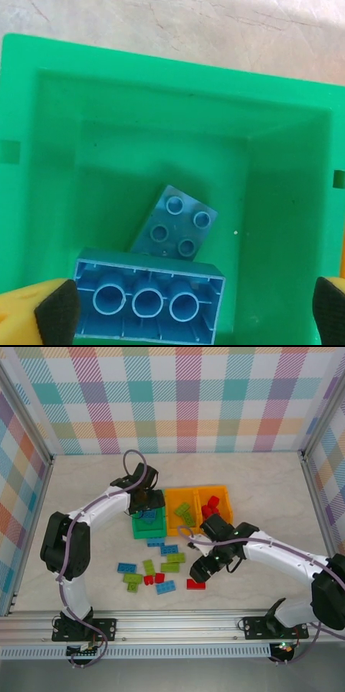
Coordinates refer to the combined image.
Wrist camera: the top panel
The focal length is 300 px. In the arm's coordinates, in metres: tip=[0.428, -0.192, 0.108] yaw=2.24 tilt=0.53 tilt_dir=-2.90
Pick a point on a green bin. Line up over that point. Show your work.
Green bin: at (175, 72)
Where the gripper would land: (173, 262)
Gap right in the picture: about -0.006 m
Gap up in the picture: about 0.071 m
Picture right, in the arm's axes = (cos(yaw), sin(yaw)) = (cos(2.24), sin(2.24)) = (-0.620, 0.784)
Picture up, in the arm's axes = (-sin(yaw), cos(yaw)) = (-0.784, -0.620)
Move = gap right * picture right + gap up * picture up = -0.006 * (-0.620, 0.784) + 0.071 * (-0.784, -0.620) = (-0.052, -0.049) m
Goal = tip + move = (0.428, -0.192) + (-0.052, -0.049) = (0.376, -0.241) m
Length of the move = sqrt((-0.052)^2 + (-0.049)^2) = 0.071 m
Already lined up (within 0.02 m)? 0.071 >= 0.02, so no
